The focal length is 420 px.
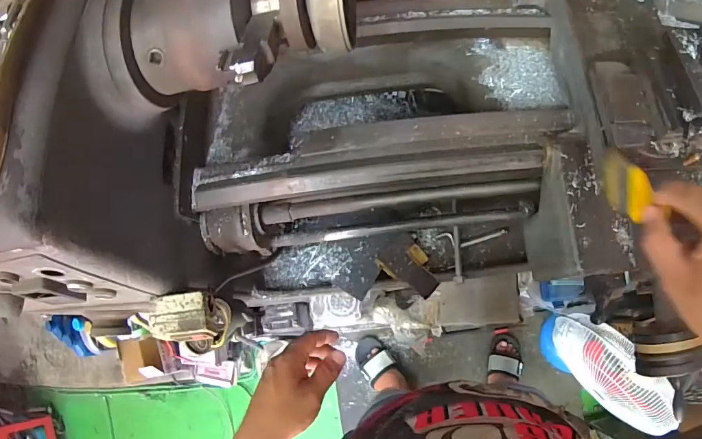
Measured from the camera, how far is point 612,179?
14.04 inches

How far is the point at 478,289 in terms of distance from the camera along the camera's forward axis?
0.998 meters

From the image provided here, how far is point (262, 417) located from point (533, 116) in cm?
48.5

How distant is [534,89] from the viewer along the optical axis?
1.856 ft

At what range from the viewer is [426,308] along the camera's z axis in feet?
3.709

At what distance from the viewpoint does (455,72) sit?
683 millimetres

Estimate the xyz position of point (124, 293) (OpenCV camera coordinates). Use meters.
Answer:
(-0.293, 0.084, 0.472)

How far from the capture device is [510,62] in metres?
0.586

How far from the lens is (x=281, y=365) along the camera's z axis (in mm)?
425

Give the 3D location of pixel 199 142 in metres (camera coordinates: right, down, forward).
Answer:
(-0.235, -0.115, 0.607)

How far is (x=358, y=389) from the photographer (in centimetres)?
132.8

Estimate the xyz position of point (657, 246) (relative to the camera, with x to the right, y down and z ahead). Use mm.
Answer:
(211, 17, 237)

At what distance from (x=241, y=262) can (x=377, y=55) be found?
0.413 m

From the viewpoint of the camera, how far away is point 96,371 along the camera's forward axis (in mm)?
1456

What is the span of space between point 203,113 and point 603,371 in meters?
0.963
